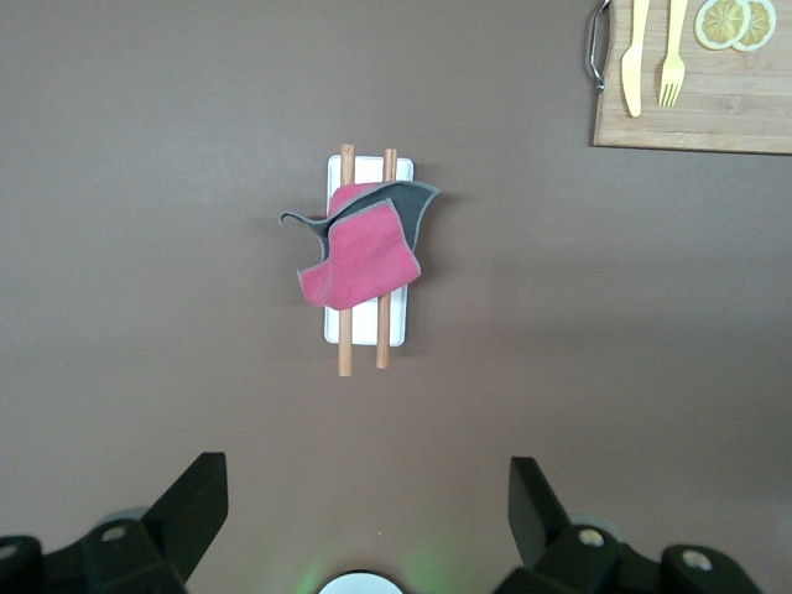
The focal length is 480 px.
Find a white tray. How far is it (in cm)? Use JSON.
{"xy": [366, 166], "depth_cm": 59.8}
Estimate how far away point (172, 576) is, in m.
0.085
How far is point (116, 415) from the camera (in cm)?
66.4
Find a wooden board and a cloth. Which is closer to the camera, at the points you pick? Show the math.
Wooden board: pixel (733, 108), depth ≈ 58.2 cm
Cloth: pixel (366, 234), depth ≈ 49.6 cm
Compare the depths: 49.6 < 58.2
Closer: cloth
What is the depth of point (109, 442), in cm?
67.2
